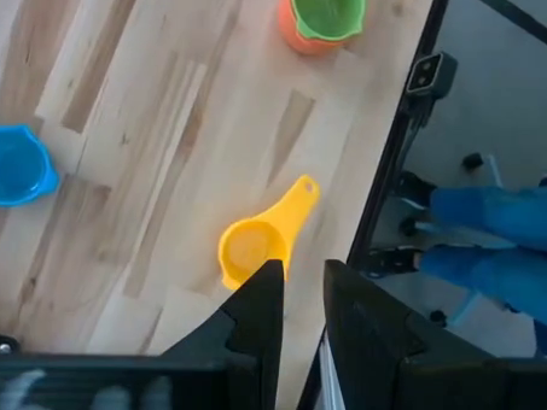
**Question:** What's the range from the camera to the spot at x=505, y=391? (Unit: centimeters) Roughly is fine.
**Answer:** about 4 centimeters

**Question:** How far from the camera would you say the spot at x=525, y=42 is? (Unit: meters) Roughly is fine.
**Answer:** about 1.62 meters

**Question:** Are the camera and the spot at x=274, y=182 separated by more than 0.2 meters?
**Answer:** yes

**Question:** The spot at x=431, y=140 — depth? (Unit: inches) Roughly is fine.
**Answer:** about 58 inches

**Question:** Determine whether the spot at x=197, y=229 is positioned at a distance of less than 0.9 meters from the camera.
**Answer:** yes

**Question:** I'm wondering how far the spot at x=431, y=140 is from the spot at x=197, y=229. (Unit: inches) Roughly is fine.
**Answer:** about 51 inches

